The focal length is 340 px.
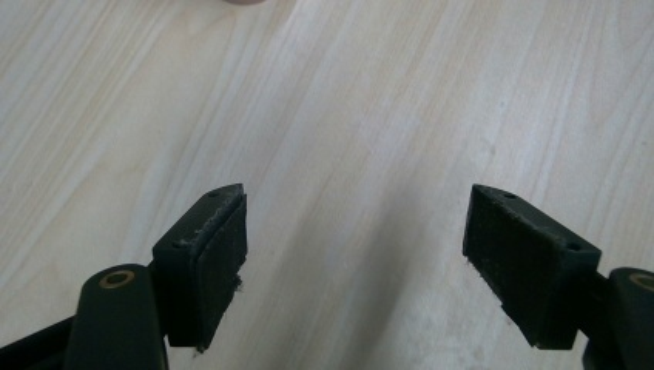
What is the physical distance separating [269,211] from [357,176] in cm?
3.9

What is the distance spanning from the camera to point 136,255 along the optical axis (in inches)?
5.39

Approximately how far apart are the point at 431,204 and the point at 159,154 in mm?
117

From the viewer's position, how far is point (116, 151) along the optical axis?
5.67 inches

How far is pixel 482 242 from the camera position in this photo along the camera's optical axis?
0.091m

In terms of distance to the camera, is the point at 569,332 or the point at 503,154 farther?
the point at 503,154

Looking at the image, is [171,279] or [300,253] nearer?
[171,279]

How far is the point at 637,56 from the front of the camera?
0.145m

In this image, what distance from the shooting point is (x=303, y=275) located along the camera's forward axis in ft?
0.440

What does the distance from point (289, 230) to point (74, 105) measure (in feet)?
0.366

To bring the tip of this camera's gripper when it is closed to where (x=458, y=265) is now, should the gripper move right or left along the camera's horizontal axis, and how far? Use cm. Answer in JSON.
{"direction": "right", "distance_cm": 4.3}

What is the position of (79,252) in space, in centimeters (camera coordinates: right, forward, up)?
(-10.3, 13.8, -2.8)

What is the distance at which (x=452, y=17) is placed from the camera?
0.150 meters

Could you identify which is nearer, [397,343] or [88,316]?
[88,316]

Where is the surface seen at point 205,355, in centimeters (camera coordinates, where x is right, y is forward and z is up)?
(-4.7, 13.0, -6.7)

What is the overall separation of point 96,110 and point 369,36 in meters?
0.126

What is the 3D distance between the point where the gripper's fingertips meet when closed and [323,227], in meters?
0.028

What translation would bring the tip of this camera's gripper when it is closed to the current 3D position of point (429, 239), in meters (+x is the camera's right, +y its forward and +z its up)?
(0.032, 0.022, -0.015)

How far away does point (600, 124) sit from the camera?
14.1 centimetres

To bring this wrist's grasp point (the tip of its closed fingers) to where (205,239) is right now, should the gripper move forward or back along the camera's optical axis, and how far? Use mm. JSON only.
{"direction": "back", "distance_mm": 43}

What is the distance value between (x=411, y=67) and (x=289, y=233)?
0.293ft

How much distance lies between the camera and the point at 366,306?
132 millimetres

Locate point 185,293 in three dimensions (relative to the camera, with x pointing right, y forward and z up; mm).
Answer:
(-28, 67, -22)

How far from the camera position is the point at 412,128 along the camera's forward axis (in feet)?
0.467

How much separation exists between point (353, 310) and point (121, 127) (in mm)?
126
